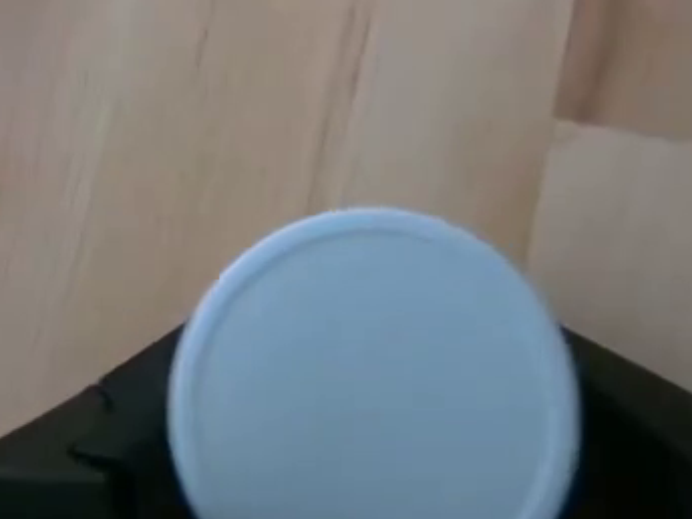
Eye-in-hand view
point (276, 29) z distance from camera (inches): 5.3
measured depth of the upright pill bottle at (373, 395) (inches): 2.7
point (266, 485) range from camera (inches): 2.6
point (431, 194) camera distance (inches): 5.1
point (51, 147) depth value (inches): 5.3
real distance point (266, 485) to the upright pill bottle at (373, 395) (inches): 0.5
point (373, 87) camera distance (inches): 5.2
